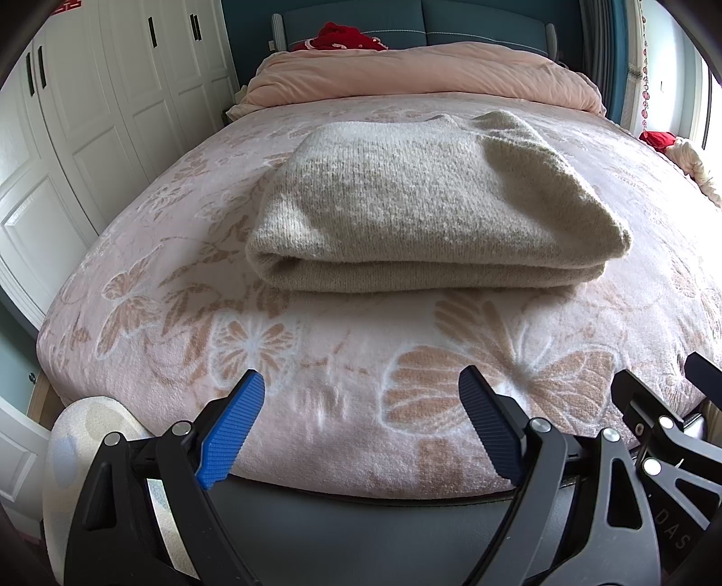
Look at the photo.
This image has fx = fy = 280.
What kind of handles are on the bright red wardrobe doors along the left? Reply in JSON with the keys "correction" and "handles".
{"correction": "The wardrobe doors are white, not red.", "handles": "dark vertical bar handles"}

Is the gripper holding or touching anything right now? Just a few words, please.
No, it's open and empty.

I'd like the distance from the camera to the peach duvet at (424, 76). Use cm. Round it.
Estimated at 73 cm.

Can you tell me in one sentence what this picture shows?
A wide-angle view of a bedroom shows a gripper's open jaws in front of a bed, with a folded beige knitted item lying on a pink butterfly-patterned cover, a peach duvet near the teal headboard and white wardrobe doors on the left.

